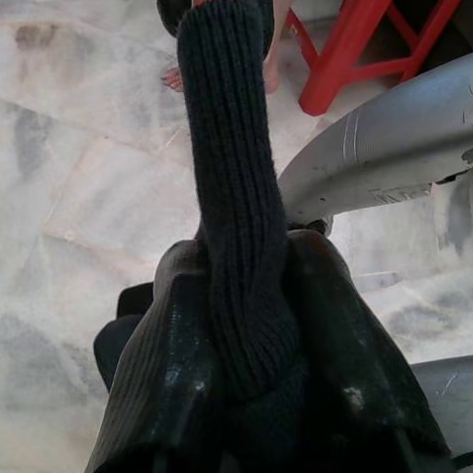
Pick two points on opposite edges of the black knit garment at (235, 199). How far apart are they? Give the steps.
True span ≈ 1.3 cm
Opposite edges: (200, 204), (279, 195)
Apparent span = √((279 − 200)² + (204 − 195)²) = 80 px
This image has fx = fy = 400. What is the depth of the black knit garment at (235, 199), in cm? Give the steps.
Depth = focal length × true span / apparent span = 400 × 1.3 / 80 = 6.5 cm
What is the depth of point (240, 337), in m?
0.060
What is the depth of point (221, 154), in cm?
6.2
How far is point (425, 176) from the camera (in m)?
0.330
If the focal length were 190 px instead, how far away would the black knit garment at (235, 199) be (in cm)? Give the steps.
Depth = focal length × true span / apparent span = 190 × 1.3 / 80 = 3.1 cm
